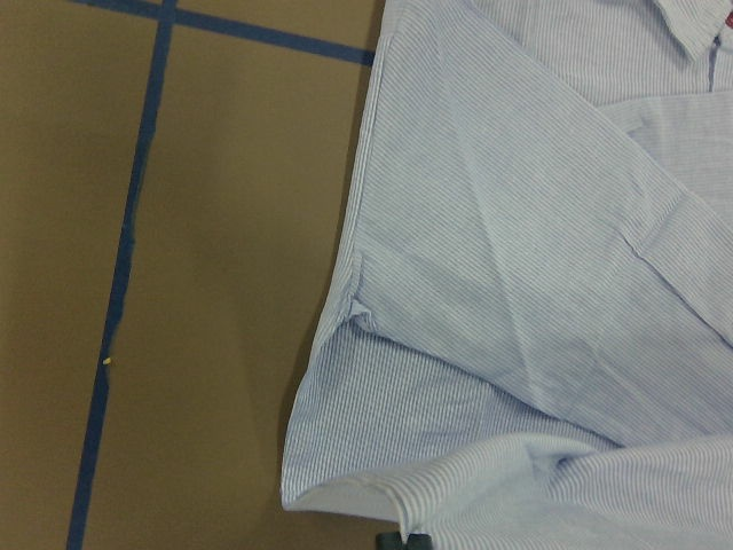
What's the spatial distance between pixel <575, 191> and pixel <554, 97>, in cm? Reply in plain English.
Approximately 6.5 cm.
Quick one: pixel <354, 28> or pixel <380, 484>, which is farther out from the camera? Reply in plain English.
Pixel <354, 28>, by depth.
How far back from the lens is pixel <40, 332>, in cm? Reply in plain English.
Estimated at 33.7 cm.
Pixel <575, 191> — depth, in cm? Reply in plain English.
About 36.1 cm.
